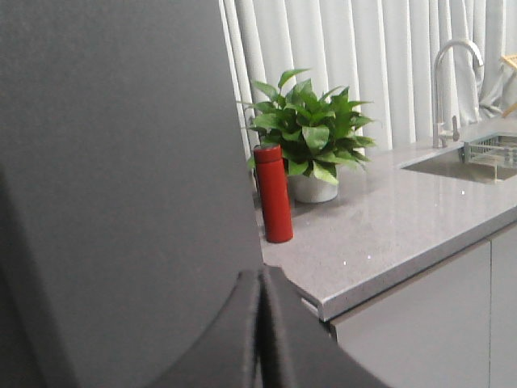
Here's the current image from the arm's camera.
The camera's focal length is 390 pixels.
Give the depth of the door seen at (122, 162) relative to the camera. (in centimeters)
41.0 centimeters.
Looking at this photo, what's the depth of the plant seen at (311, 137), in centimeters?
107.2 centimeters.
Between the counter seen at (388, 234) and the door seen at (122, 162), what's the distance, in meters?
0.693 meters.
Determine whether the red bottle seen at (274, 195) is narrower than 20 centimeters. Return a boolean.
True
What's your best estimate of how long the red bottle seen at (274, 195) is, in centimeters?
24.1 centimeters.
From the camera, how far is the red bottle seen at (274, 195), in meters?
0.959 meters.
